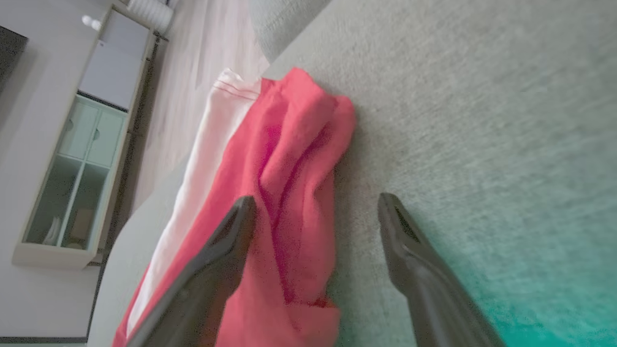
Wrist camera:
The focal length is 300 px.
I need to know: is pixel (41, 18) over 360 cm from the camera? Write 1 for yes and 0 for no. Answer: 0
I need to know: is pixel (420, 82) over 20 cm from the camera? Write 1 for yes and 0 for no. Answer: 0
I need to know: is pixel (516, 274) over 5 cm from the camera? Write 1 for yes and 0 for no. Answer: 1
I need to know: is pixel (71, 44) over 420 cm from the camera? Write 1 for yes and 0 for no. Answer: 0
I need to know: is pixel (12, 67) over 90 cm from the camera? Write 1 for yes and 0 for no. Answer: 1
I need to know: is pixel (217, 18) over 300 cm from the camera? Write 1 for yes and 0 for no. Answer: 0
